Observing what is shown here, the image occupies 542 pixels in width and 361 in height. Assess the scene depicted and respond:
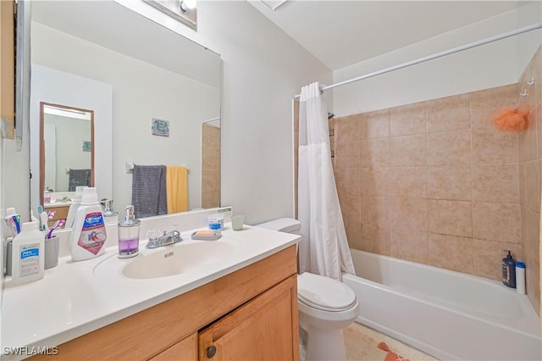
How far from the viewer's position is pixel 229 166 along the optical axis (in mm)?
1384

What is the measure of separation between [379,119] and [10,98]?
2.36m

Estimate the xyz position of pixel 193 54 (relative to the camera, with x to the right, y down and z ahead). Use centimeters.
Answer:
(-43, -69, 123)

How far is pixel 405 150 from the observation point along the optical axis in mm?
2008

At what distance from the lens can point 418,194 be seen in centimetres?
195

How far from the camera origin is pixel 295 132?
1.90 metres

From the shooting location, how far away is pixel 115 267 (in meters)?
0.72

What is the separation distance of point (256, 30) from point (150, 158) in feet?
3.87

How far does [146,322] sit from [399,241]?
2120mm

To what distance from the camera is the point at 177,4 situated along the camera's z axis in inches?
45.6

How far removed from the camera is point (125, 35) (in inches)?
39.4

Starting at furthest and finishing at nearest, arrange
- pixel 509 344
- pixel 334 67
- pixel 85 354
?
pixel 334 67
pixel 509 344
pixel 85 354

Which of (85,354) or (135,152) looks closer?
(85,354)

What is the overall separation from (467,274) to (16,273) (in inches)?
98.9

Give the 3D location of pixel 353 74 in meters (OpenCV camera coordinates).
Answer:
(0.86, -1.10, 2.31)

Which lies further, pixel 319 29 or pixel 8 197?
pixel 319 29

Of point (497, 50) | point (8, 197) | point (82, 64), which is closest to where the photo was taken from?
point (8, 197)

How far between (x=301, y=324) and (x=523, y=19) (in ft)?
8.04

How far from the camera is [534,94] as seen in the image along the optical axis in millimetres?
1279

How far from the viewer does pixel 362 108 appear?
2256mm

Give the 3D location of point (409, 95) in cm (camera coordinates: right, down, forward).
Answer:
(125, -77, 200)

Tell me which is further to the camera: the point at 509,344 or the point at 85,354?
the point at 509,344

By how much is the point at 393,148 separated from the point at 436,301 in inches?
49.4
